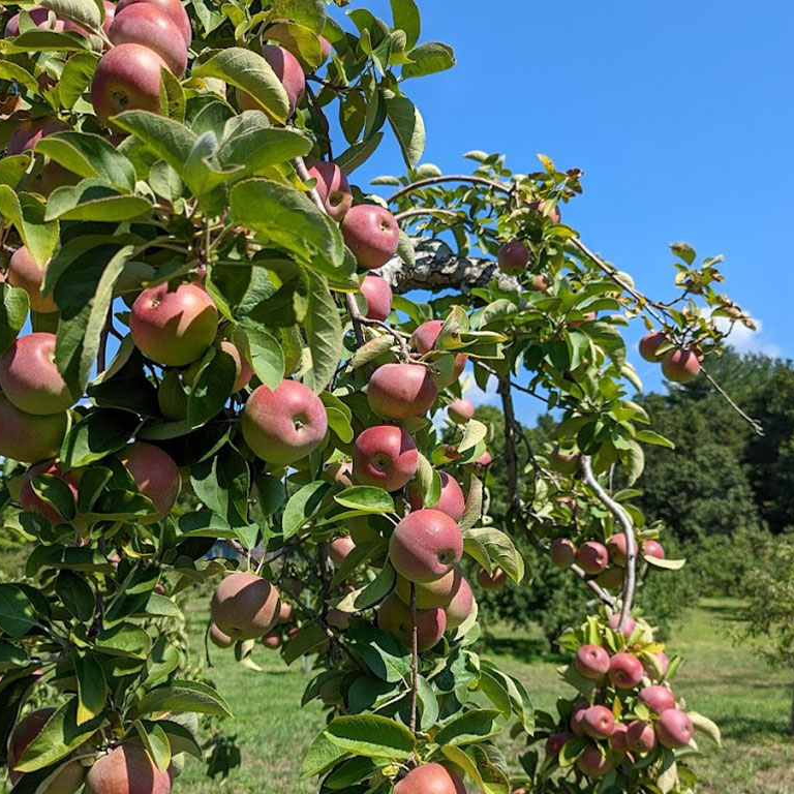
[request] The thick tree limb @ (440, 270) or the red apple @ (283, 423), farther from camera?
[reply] thick tree limb
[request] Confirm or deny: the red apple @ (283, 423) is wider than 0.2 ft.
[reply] yes
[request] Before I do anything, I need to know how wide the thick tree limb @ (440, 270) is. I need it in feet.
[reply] 0.3
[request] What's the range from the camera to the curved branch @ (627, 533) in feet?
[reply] 5.1
